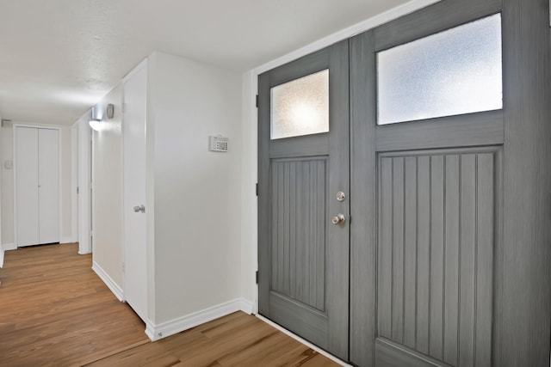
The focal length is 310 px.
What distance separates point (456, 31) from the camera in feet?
5.00

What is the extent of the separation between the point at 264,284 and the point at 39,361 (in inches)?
64.4

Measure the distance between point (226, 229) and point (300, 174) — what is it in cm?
92

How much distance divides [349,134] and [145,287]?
6.58 feet

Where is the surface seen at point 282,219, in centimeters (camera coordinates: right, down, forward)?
(6, 29, 249)

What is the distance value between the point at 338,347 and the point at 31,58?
317 cm

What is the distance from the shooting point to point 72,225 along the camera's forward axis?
5.69 m

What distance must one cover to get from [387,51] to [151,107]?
1.73 meters

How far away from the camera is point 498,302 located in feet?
4.61

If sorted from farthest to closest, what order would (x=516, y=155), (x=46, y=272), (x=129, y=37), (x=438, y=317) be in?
(x=46, y=272)
(x=129, y=37)
(x=438, y=317)
(x=516, y=155)

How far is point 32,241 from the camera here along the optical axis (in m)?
5.39

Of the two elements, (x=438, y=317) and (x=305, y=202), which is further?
(x=305, y=202)

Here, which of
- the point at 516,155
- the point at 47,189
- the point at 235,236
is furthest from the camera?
the point at 47,189

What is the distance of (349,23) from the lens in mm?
1904

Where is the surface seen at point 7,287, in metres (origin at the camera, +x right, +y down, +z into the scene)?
(-2.97, 1.15, 3.40)

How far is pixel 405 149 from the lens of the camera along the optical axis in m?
1.71

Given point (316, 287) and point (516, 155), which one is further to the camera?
point (316, 287)

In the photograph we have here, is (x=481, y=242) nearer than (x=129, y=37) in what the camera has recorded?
Yes

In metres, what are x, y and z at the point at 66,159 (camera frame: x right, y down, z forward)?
(-3.85, -0.45, 5.66)

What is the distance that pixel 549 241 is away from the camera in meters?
1.27

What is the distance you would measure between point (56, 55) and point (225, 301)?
7.99ft

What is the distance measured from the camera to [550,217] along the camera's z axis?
1268 millimetres

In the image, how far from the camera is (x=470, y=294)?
4.90ft
